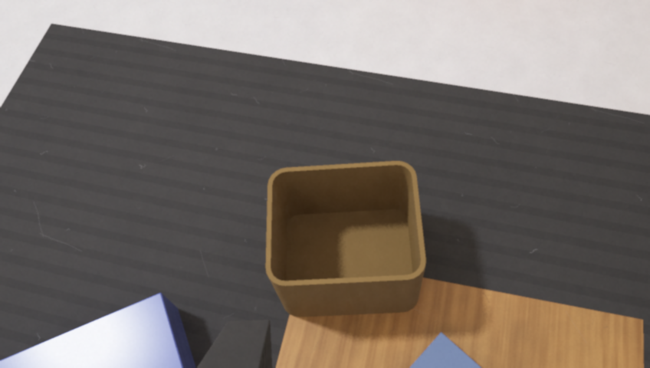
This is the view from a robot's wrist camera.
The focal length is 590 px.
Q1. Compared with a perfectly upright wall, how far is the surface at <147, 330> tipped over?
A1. 90 degrees

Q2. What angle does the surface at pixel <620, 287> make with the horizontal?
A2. 0 degrees

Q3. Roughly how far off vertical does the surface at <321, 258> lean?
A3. 90 degrees

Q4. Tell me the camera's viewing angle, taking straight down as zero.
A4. 28 degrees

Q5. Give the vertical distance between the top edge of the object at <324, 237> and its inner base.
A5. 7.9 cm

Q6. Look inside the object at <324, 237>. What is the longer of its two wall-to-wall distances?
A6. 10.5 cm

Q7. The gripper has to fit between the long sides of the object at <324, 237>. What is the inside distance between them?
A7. 8.7 cm

